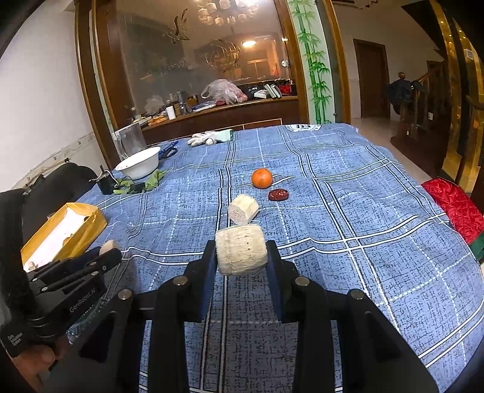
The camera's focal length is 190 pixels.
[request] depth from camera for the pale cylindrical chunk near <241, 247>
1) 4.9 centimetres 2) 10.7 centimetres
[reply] 2) 10.7 centimetres
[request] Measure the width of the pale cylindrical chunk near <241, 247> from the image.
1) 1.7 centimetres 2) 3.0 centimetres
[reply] 2) 3.0 centimetres
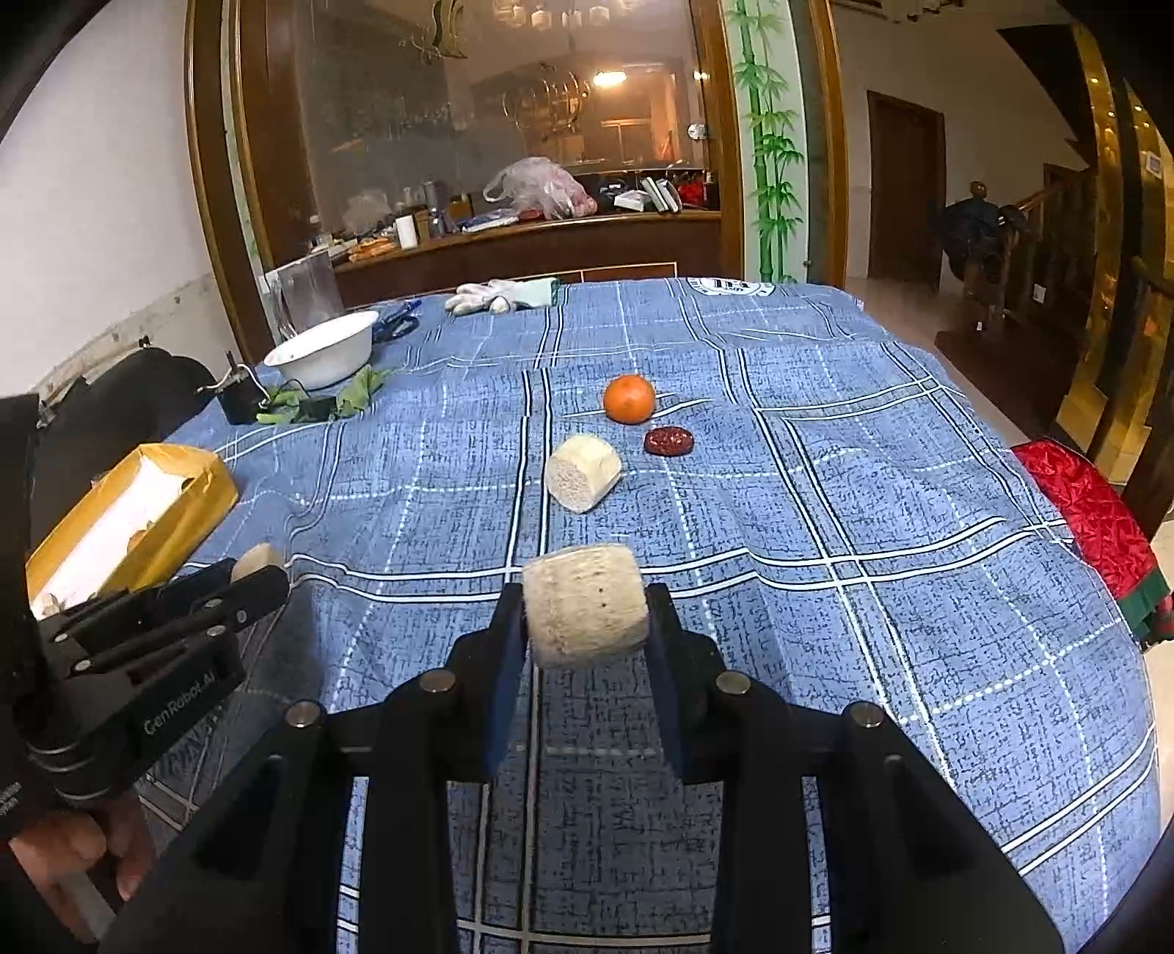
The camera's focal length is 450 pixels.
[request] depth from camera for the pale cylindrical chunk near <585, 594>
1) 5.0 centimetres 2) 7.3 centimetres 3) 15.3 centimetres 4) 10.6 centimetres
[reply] 4) 10.6 centimetres
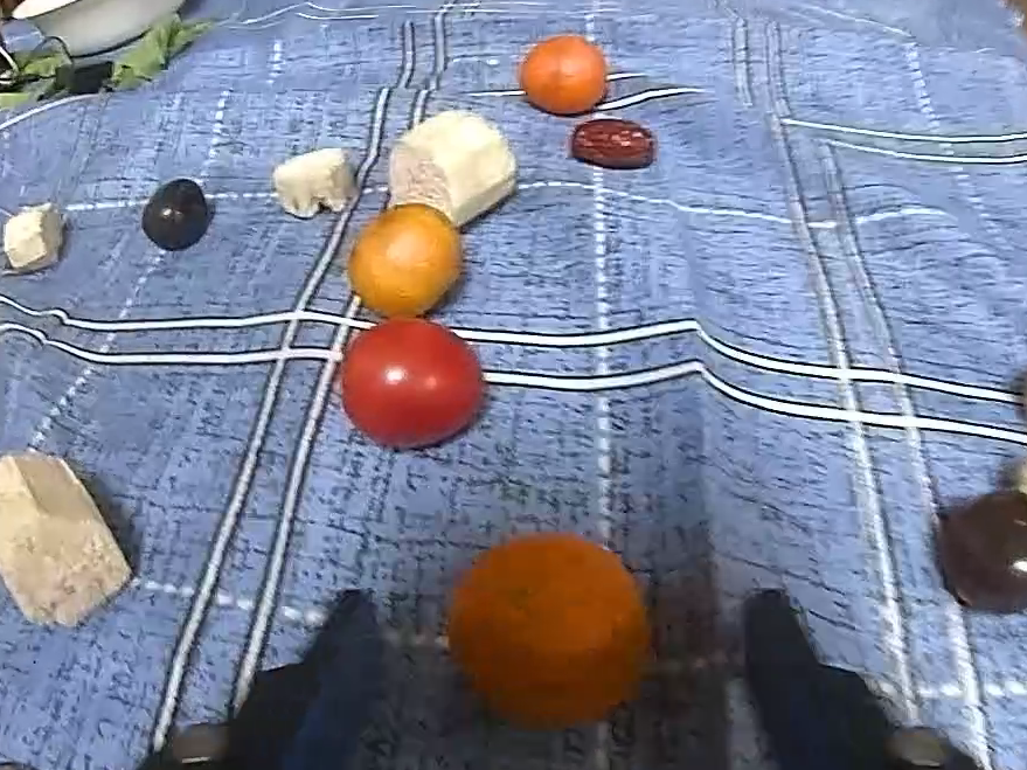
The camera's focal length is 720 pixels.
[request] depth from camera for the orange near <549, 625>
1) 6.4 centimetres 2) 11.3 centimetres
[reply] 2) 11.3 centimetres
